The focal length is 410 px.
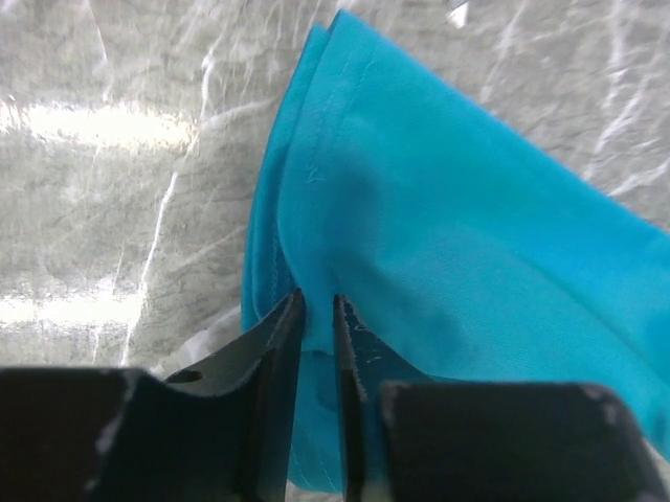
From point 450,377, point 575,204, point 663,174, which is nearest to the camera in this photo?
point 450,377

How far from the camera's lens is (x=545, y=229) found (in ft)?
0.671

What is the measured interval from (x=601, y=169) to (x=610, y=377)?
109mm

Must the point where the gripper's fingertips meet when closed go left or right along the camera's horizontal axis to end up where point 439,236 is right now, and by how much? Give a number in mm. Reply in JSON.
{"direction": "right", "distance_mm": 52}

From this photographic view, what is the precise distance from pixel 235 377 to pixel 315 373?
0.093 meters

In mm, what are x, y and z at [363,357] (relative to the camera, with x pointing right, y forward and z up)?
(6, 88, -22)

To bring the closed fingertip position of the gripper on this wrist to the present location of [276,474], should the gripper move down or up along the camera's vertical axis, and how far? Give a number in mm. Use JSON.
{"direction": "down", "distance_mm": 31}

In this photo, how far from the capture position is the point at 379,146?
0.551 feet

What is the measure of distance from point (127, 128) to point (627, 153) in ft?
0.813

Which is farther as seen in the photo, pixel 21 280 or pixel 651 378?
pixel 651 378

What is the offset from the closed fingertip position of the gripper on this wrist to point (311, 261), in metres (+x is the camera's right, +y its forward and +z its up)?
(-0.003, 0.013, 0.014)

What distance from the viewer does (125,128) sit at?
0.153 metres

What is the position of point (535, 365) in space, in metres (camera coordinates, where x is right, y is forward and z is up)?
(0.091, 0.184, -0.051)

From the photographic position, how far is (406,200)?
0.175 m

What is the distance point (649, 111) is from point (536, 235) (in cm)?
9.9

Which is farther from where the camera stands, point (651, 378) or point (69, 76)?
point (651, 378)

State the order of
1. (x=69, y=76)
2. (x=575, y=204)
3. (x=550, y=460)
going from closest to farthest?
(x=550, y=460)
(x=69, y=76)
(x=575, y=204)

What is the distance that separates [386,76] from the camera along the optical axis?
0.537 ft

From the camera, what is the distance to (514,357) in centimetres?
18.0

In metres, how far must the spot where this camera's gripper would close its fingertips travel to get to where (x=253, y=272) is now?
0.031

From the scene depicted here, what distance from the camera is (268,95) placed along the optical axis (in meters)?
0.165

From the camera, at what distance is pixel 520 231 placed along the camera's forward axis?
0.655ft

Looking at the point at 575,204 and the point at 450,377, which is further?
the point at 575,204

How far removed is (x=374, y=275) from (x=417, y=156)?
0.180ft

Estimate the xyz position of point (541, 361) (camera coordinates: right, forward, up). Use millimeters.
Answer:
(95, 186, -49)

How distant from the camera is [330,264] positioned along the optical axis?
16.4 cm

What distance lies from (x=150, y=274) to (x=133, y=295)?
0.036ft
